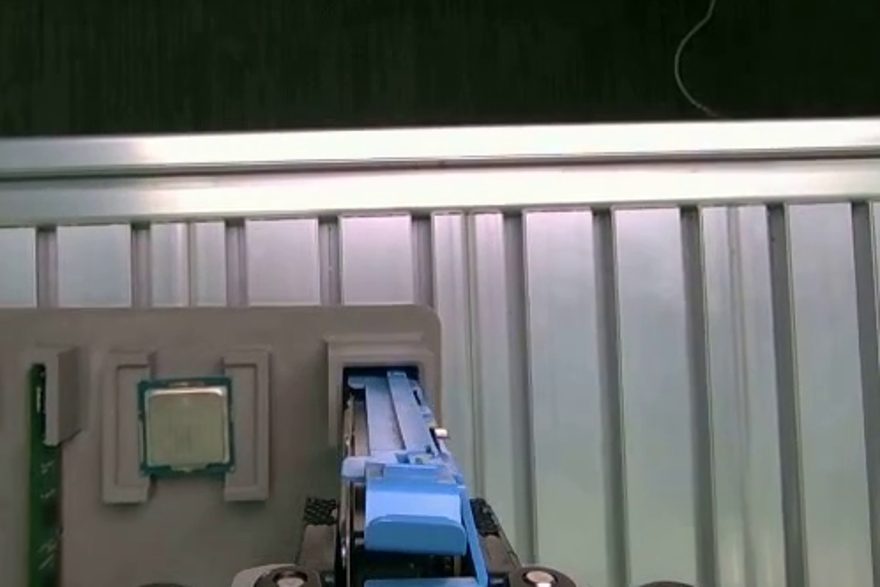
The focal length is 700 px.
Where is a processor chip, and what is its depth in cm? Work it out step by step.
Location: (182, 423)
Endpoints: (185, 380), (187, 475)
Size in the image = √((187 − 185)² + (475 − 380)²) = 95 px
Real size ≈ 3.7 cm
Distance = focal length × real size / size in the image = 700 × 3.7 / 95 = 27.3 cm
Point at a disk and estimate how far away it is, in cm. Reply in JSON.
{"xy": [409, 534], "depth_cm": 12.2}
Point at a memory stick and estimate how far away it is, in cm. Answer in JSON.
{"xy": [36, 499], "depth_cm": 26.0}
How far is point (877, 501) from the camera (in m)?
0.30
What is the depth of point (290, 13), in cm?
112.1
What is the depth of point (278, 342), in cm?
28.5
